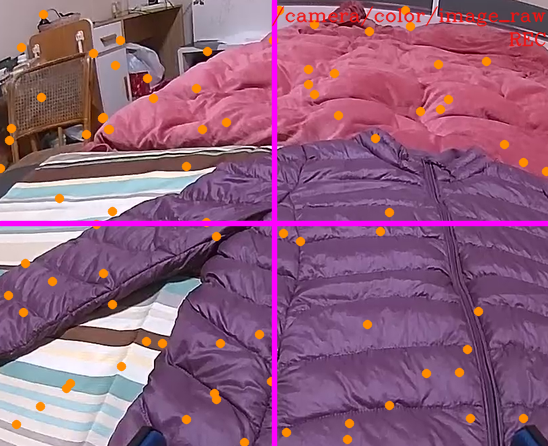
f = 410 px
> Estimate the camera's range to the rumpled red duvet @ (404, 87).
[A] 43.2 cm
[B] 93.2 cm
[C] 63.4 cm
[B]
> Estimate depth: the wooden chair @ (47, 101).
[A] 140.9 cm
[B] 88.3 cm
[A]
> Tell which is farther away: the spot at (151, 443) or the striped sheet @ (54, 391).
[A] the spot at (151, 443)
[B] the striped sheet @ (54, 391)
[B]
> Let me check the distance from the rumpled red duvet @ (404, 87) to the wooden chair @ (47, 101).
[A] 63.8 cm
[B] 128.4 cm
[B]
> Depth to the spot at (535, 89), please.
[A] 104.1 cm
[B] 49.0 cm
[A]
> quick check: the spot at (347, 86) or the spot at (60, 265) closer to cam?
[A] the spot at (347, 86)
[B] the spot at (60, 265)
[B]
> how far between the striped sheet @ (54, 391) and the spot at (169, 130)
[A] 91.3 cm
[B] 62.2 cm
[B]
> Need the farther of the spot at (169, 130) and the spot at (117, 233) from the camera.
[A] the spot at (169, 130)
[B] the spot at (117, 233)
[A]
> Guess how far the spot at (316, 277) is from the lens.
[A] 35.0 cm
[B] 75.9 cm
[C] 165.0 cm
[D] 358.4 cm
[A]
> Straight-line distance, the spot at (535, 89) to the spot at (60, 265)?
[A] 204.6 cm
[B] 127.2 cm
[B]
